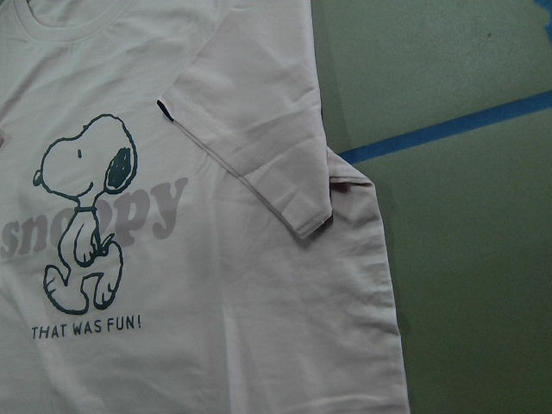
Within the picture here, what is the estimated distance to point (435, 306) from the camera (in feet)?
0.755

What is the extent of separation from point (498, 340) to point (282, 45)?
23.7 centimetres

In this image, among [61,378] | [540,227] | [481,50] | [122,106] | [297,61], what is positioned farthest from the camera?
[122,106]

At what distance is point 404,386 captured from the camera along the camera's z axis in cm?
22.8

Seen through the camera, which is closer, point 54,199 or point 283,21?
point 283,21

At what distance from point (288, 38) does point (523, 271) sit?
0.712 feet

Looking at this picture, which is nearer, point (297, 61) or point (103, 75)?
point (297, 61)

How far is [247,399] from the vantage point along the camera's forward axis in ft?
0.852

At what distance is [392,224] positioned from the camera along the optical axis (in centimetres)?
24.8

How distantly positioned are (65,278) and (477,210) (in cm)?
32.0

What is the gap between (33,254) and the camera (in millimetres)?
358

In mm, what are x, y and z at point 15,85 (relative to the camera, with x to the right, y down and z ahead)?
(-272, -125, 413)

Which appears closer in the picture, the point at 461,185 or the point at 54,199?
the point at 461,185

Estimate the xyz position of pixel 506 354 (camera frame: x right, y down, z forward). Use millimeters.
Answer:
(123, 80, 213)

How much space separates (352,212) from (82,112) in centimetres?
27.1

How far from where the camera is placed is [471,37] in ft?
0.828

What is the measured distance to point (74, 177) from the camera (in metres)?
0.357

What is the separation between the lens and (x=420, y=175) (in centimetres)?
24.8

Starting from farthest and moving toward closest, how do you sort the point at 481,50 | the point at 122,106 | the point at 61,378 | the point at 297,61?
the point at 122,106 > the point at 61,378 > the point at 297,61 > the point at 481,50

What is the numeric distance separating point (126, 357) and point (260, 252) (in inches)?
5.26

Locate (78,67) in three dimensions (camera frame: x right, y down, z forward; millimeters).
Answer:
(-191, -133, 382)

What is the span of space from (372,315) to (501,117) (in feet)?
0.462

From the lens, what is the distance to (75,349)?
0.319 meters
